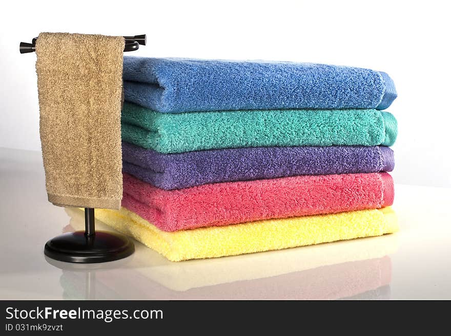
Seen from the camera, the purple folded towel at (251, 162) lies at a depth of 132 centimeters.
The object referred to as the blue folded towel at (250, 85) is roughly 36 centimeters long.
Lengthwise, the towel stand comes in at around 30 centimeters.
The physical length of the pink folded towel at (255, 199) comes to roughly 36 centimeters.
